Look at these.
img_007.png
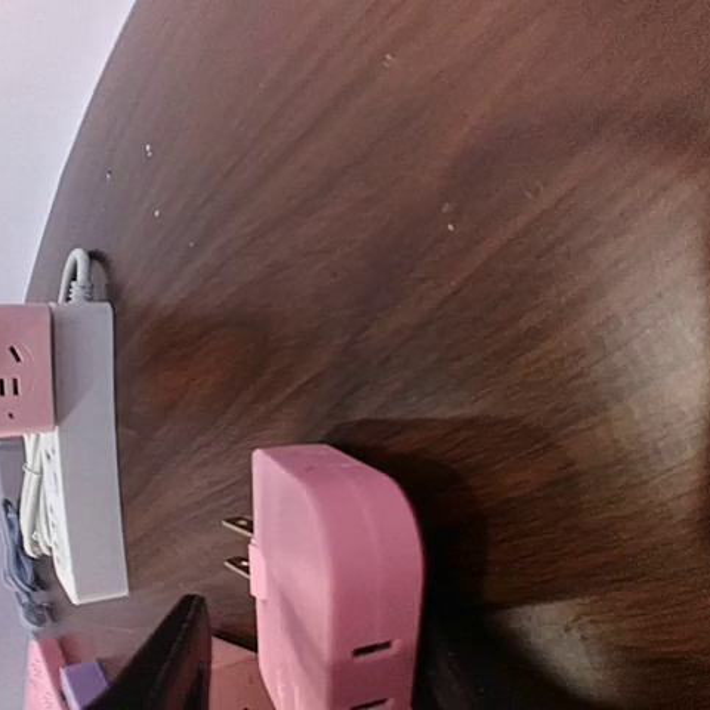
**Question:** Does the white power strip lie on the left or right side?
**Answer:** Left.

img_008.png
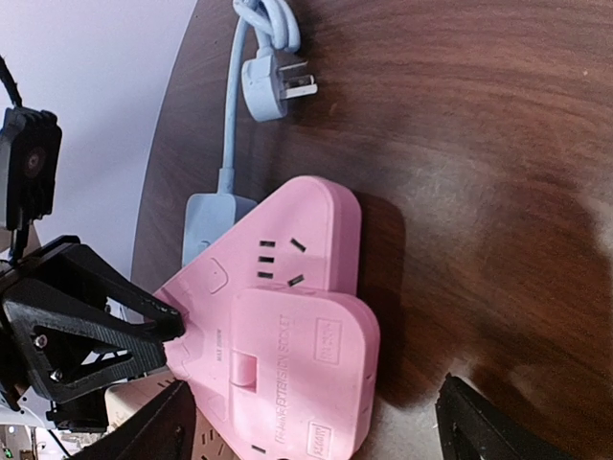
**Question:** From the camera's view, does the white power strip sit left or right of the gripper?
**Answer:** Left.

